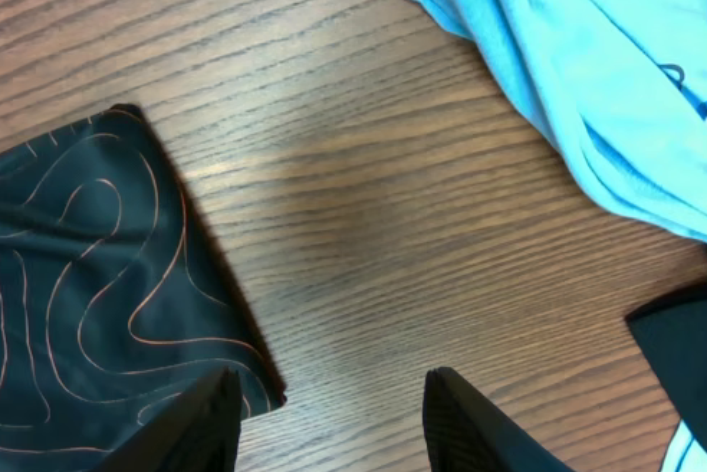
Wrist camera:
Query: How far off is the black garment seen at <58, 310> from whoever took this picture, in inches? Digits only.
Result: 8.6
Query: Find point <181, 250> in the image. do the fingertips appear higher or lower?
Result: lower
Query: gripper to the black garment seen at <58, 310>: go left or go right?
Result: left
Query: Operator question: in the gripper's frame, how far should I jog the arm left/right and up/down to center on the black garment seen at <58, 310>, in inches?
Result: left: 5.1 and down: 2.3
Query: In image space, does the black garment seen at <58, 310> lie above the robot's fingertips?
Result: yes
